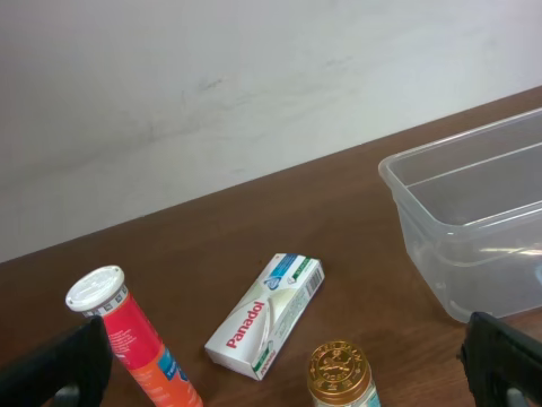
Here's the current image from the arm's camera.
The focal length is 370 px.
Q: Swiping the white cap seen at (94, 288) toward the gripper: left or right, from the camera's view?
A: right
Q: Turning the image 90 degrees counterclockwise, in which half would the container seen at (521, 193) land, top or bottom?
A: top
